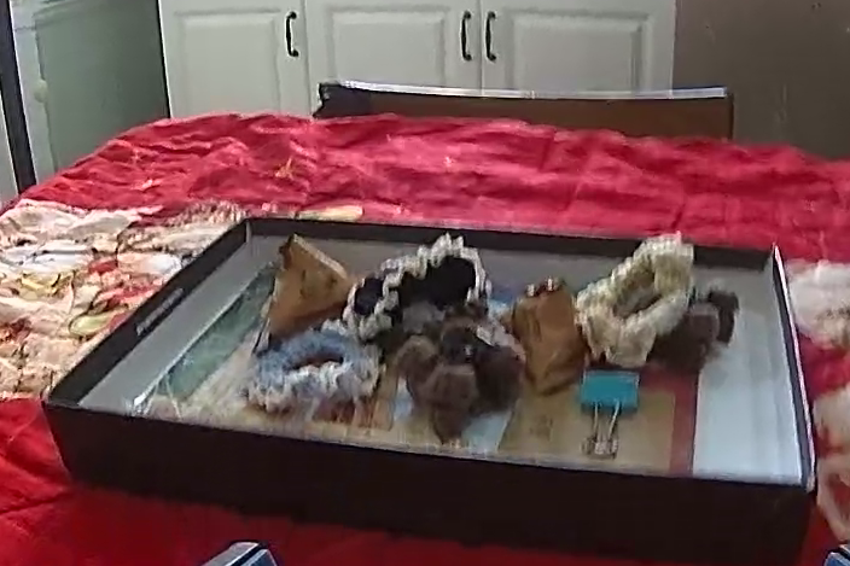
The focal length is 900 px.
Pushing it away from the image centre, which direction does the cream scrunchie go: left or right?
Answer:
Right
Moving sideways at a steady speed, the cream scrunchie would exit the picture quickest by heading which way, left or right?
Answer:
Right
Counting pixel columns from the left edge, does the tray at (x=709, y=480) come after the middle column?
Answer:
Yes
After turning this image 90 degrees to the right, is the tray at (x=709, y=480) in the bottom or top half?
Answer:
Bottom
